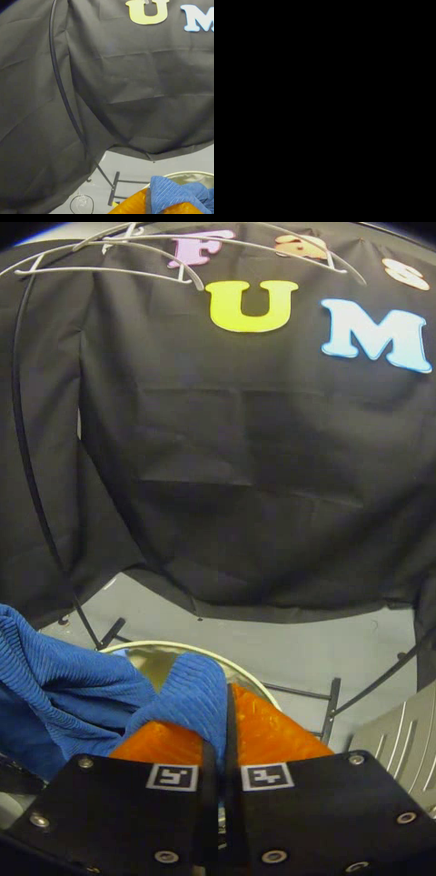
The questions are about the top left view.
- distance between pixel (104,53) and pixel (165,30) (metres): 0.464
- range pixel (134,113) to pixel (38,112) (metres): 0.736
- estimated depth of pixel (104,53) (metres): 0.942
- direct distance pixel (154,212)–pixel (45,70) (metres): 1.052
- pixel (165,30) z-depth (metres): 0.737
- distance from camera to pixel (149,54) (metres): 0.852
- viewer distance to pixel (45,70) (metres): 0.907
